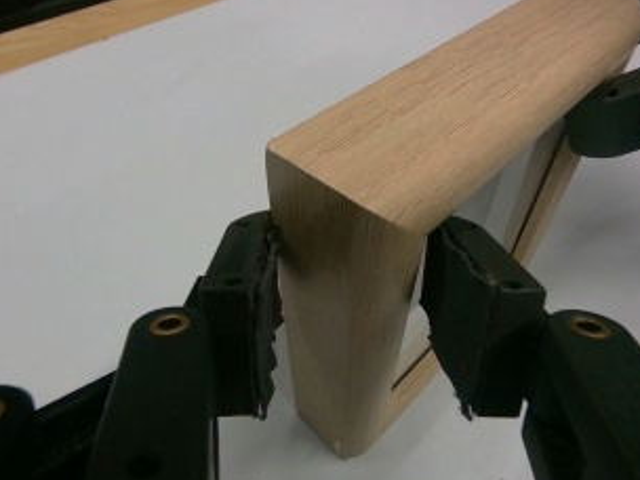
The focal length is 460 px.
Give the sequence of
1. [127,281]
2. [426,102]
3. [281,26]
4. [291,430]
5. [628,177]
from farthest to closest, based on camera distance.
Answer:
[281,26], [628,177], [127,281], [291,430], [426,102]

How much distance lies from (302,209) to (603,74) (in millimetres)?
83

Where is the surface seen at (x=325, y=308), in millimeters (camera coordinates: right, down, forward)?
(1, 15, 101)

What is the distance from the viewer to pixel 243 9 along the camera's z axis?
37.0cm

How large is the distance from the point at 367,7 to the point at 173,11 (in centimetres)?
17.1

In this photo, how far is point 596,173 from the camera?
0.881 ft

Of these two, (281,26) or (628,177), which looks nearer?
(628,177)

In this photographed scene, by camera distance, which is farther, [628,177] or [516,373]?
[628,177]

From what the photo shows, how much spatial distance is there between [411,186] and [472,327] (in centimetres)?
2.6

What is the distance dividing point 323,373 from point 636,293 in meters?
0.175

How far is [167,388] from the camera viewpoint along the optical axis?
5.7cm

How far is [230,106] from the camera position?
288 millimetres

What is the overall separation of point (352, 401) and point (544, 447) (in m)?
0.061

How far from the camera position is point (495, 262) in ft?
0.249

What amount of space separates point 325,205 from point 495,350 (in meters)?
0.037

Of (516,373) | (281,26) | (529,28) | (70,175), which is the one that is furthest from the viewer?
(281,26)

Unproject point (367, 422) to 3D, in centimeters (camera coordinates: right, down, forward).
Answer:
(1.4, 5.4, 13.6)

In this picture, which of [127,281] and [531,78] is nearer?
[531,78]

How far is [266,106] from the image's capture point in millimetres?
291

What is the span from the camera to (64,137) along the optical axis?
0.855ft

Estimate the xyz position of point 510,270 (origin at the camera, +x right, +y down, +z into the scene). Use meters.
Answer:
(0.030, 0.005, 0.073)

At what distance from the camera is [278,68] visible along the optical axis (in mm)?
317

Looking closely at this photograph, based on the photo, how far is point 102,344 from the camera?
18.5cm
